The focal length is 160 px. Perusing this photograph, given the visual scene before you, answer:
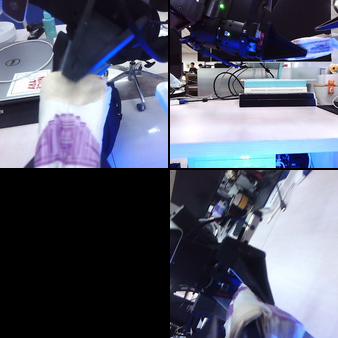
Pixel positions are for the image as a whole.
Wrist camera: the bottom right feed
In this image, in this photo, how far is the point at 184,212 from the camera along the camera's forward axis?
21.7 cm

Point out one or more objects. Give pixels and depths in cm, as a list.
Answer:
- packet (251,314): 8.9 cm

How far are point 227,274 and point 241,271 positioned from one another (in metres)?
0.05

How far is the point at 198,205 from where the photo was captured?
54.77 inches

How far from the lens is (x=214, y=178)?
109.0 centimetres

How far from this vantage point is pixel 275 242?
54.5 centimetres

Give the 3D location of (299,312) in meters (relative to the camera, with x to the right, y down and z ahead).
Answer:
(0.086, 0.110, 0.312)

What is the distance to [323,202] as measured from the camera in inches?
16.14

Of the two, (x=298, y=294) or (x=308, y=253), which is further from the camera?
(x=308, y=253)

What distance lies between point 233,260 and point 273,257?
13.57 inches

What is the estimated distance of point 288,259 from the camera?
1.398 ft

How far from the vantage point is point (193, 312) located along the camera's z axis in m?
0.18

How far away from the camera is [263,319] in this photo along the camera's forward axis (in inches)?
3.43

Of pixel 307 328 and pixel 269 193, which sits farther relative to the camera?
pixel 269 193

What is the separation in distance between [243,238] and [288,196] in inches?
19.63

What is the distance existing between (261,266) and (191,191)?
51.20 inches

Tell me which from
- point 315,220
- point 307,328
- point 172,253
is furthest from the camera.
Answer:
point 315,220

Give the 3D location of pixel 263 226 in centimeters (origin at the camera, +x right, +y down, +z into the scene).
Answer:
(4.2, -12.3, 73.0)
